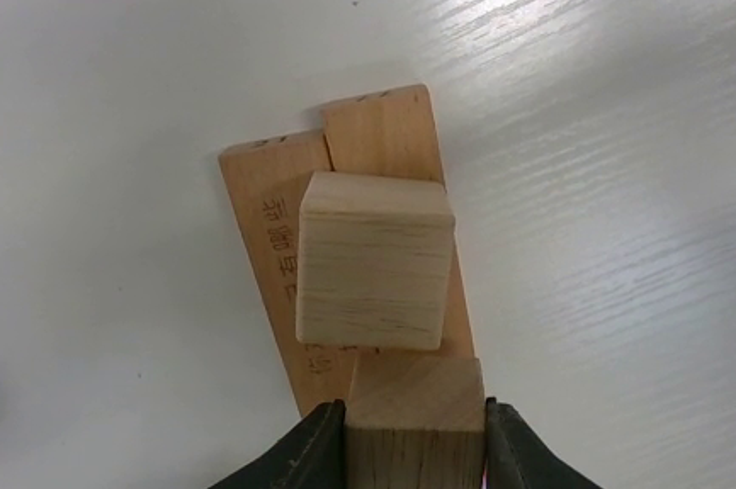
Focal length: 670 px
Q1. Please report the distance between the lens and the light tan cube seen at (376,235). Answer in a sentence.
A1. The light tan cube seen at (376,235) has a depth from the camera of 5.0 in.

Q2. how wide the light tan cube seen at (376,235) is? Answer in a sentence.
A2. The light tan cube seen at (376,235) has a width of 1.2 in.

